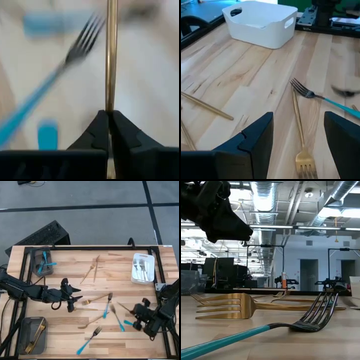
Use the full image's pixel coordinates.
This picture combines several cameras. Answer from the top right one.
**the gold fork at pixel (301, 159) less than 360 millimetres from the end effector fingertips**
Yes.

